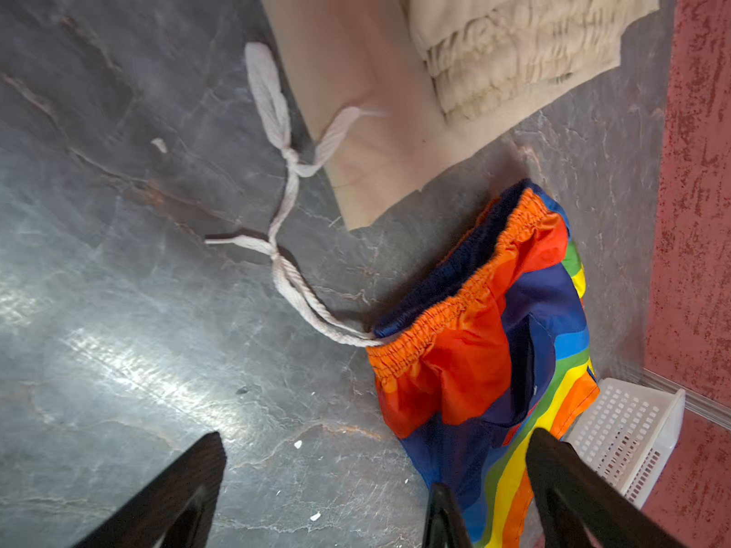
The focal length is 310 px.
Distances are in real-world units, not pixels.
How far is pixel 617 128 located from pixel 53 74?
1.501ft

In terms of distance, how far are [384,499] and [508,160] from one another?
12.40 inches

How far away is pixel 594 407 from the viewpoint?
555mm

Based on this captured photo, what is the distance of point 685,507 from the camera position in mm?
642

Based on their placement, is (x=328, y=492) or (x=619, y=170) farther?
(x=619, y=170)

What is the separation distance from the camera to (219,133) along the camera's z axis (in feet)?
0.461

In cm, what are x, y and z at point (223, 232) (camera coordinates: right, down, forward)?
(-7.0, -1.9, 15.4)

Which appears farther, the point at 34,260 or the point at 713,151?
the point at 713,151

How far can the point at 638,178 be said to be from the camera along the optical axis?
15.84 inches

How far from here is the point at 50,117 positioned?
0.113 metres

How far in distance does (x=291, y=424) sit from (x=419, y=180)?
0.567ft

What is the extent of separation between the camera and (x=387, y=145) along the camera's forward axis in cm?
16.4

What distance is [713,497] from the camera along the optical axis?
0.631 m

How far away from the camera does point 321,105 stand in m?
0.143

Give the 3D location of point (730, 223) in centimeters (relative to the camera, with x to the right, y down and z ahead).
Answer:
(54.1, -7.0, 43.8)

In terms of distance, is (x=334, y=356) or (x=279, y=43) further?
(x=334, y=356)

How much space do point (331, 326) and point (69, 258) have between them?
129mm
